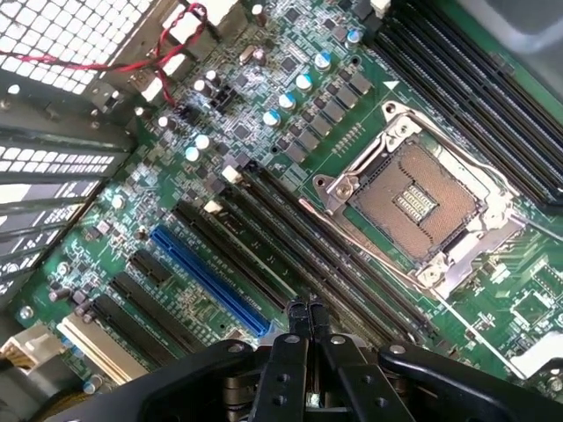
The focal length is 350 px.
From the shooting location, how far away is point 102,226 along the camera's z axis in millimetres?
214

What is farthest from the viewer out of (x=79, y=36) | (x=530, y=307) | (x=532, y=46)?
(x=530, y=307)

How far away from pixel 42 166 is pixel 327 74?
149 millimetres

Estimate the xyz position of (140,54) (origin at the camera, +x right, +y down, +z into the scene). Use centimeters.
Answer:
(-7.3, -8.4, 17.8)

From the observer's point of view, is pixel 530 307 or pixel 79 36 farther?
pixel 530 307

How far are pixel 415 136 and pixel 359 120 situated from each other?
0.03m

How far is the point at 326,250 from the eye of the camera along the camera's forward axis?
20.2 centimetres

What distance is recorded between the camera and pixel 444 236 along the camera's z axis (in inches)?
7.70

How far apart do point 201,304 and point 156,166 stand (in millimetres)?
90

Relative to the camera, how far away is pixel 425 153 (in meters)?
0.19

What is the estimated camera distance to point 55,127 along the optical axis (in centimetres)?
15.0

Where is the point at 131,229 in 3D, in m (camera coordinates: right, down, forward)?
(-0.093, 0.009, 0.215)

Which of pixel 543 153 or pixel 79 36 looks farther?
pixel 543 153

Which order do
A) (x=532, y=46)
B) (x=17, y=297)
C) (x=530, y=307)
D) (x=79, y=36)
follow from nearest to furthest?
1. (x=79, y=36)
2. (x=532, y=46)
3. (x=530, y=307)
4. (x=17, y=297)

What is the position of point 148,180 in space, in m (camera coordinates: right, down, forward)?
(-0.081, -0.021, 0.211)

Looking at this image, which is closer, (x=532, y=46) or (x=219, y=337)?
(x=532, y=46)

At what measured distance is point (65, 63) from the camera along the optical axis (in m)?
0.14

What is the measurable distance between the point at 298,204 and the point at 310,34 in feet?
0.31

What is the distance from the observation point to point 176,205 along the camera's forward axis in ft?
0.66

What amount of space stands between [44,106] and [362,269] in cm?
17.9

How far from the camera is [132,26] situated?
16.2 cm

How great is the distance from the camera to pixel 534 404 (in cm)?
7.5

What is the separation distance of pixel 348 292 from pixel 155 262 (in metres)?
0.12
